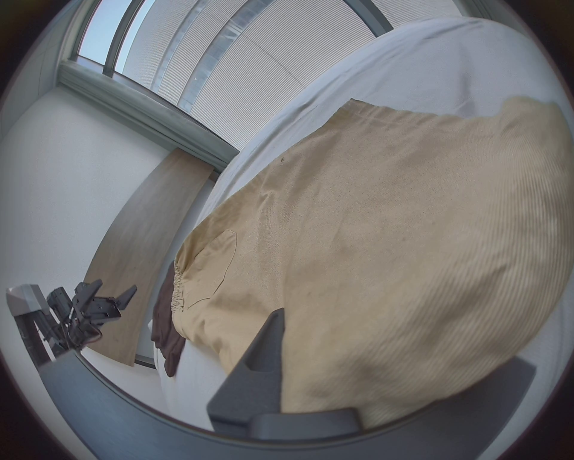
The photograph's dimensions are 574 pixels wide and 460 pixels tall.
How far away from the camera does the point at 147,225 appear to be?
751 millimetres

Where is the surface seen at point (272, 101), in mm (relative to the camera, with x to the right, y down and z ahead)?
(-97, -893, 889)

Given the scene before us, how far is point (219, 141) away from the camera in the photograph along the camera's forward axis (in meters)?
1.067

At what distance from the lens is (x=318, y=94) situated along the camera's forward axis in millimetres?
367

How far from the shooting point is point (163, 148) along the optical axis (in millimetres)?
1030

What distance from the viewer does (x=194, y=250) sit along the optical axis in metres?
0.275

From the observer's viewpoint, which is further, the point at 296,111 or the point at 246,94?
the point at 246,94

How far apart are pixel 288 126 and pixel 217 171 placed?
1097 millimetres

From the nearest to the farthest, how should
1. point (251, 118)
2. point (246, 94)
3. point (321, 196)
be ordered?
point (321, 196), point (246, 94), point (251, 118)

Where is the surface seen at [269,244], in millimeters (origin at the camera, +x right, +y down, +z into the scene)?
(-16, 13, 144)

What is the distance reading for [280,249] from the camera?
0.133m

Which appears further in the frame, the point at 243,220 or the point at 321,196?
the point at 243,220

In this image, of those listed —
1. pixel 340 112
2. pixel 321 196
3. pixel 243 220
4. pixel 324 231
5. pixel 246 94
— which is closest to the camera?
pixel 324 231

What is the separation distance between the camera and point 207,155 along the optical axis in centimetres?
112.8

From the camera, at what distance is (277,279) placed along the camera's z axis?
0.397 feet

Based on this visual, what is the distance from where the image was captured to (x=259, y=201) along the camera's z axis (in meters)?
0.205

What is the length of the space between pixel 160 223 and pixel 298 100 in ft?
3.383

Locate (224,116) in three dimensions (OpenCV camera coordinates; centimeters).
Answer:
(-47.2, -86.4, 96.9)

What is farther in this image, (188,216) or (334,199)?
(188,216)

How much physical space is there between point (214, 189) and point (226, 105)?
0.644m

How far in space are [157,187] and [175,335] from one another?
1.015m

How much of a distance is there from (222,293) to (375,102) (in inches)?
11.77

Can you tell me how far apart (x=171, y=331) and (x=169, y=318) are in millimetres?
35
